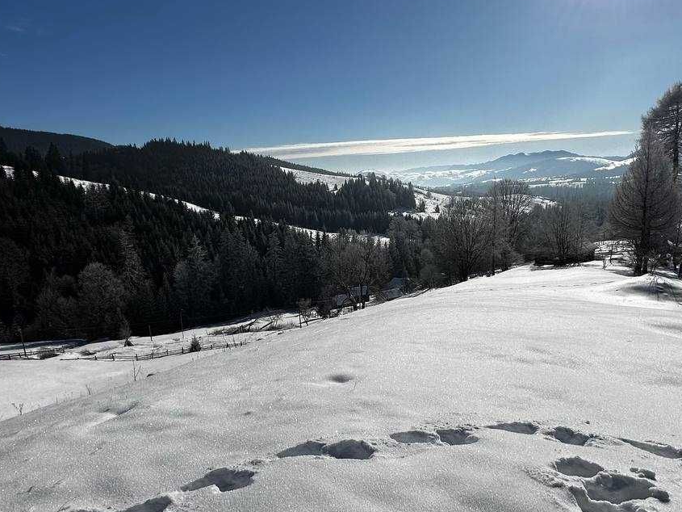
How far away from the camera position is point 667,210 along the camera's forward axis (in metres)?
27.9

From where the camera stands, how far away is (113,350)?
38500 mm

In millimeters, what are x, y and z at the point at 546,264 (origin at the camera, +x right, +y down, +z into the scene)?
(17578, 1015, 34764)

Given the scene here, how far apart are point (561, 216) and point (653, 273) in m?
23.8

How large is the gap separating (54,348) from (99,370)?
30.9 m

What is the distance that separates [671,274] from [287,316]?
147ft

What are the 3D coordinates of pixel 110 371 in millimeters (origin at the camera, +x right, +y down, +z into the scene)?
(-12269, 6264, 20520)

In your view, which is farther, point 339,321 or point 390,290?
point 390,290

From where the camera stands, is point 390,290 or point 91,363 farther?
point 390,290

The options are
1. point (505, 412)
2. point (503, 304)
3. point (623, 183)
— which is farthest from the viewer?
point (623, 183)

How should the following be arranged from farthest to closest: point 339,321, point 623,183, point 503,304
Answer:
1. point 623,183
2. point 339,321
3. point 503,304

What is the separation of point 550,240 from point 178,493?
151 ft

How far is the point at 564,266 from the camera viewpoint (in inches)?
1297

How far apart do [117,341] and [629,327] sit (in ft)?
161

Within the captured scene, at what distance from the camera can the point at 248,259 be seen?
7382 centimetres

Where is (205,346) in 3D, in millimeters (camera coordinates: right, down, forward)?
(-10692, 7326, 30670)

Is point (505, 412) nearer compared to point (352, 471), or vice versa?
point (352, 471)

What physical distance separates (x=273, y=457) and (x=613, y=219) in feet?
113

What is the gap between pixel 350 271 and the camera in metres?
56.1

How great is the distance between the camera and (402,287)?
6758 centimetres

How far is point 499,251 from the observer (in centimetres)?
3908

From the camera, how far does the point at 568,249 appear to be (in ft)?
130

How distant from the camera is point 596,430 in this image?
381cm
